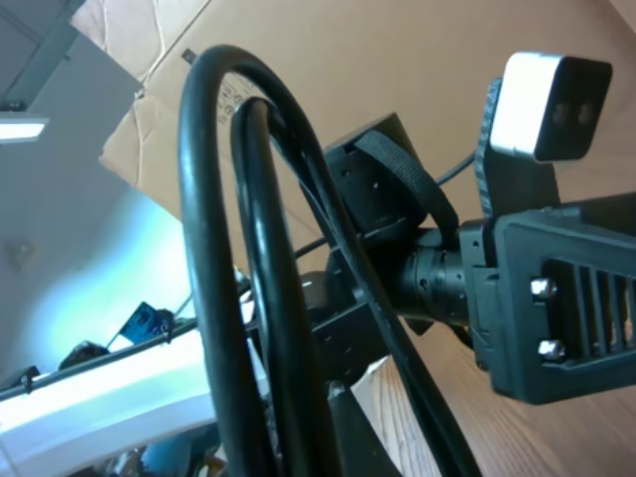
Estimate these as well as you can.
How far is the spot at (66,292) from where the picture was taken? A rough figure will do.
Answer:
373 centimeters
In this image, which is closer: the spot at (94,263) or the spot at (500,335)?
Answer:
The spot at (500,335)
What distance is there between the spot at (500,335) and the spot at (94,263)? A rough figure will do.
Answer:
402 centimeters
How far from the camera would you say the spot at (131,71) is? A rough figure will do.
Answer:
78 centimeters
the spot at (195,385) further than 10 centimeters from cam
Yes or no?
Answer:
Yes
